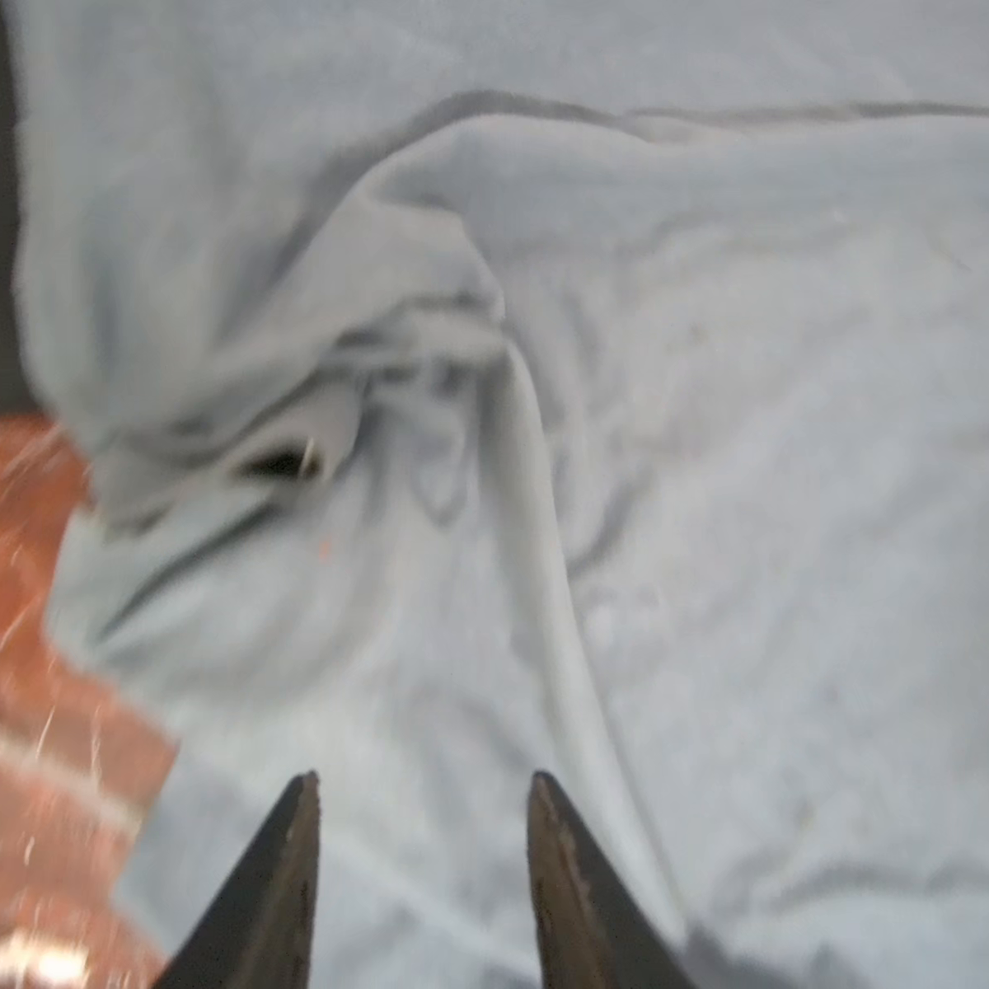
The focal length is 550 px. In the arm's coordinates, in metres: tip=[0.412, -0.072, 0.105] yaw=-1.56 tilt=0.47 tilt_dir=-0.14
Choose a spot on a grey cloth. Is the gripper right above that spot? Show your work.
Grey cloth: at (625, 372)
Going straight down, the gripper lands at: (394, 651)
Offset right in the image ≈ 0.081 m
Offset up in the image ≈ 0.089 m
Image right, in the arm's axes = (cos(yaw), sin(yaw)) = (cos(-1.56), sin(-1.56)) = (0.011, -1.000)
Image up, in the arm's axes = (-sin(yaw), cos(yaw)) = (1.000, 0.011)
Move = offset right × image right + offset up × image up = 0.081 × (0.011, -1.000) + 0.089 × (1.000, 0.011) = (0.090, -0.080) m
New position = tip + move = (0.412, -0.072) + (0.090, -0.080) = (0.502, -0.152) m
Length of the move = √(0.090² + (-0.080)²) = 0.120 m
Lined up (within 0.02 m)? 0.120 ≥ 0.02, so no
